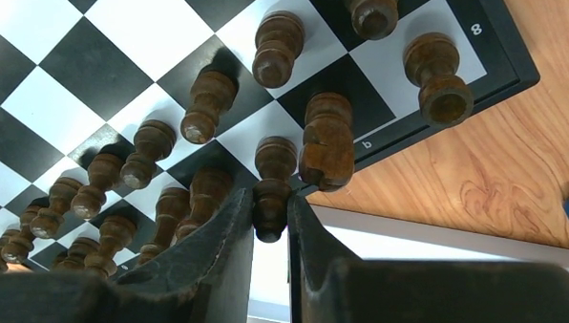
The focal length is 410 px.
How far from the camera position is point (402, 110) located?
0.477ft

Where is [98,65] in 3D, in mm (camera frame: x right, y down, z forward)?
(-67, -35, 147)

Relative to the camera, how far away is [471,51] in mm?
128

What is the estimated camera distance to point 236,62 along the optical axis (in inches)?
5.51

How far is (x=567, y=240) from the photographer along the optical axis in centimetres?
20.3

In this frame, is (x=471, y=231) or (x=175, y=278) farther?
(x=471, y=231)

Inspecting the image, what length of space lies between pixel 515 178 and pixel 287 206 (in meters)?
0.12

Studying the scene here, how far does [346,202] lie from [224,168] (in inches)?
2.55

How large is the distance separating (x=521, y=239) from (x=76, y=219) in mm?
226

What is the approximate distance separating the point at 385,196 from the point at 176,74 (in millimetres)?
112

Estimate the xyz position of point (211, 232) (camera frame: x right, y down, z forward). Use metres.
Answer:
(-0.018, 0.017, 0.101)

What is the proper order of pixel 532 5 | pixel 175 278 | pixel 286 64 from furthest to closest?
pixel 532 5, pixel 286 64, pixel 175 278

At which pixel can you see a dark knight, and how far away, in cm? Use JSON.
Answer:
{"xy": [325, 142], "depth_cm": 12.8}

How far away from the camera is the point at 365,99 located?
5.68 inches

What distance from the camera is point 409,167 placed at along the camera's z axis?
0.18 meters

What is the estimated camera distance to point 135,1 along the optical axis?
0.13 m

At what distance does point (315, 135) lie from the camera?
13.0 centimetres
